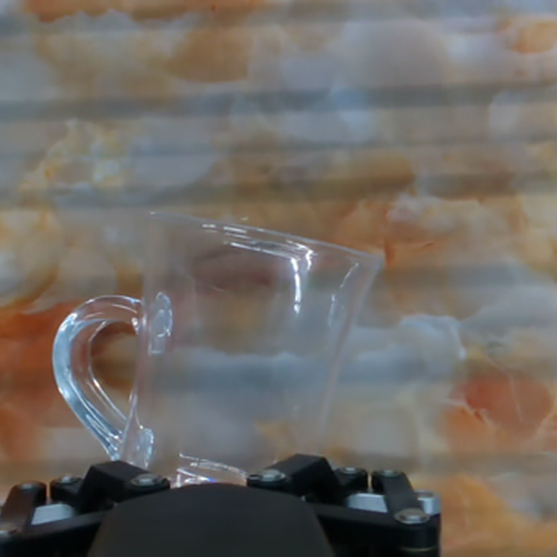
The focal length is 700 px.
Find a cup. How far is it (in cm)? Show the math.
Position in the image: (240, 317)
Endpoints: (81, 306), (333, 389)
Apparent size = sqrt((333 - 81)^2 + (389 - 306)^2) = 265 px
Physical size ≈ 11.7 cm
Depth = focal length * physical size / apparent size = 700 * 11.7 / 265 = 30.9 cm
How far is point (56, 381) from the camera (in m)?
0.31
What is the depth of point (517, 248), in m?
0.31
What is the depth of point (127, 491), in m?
0.14
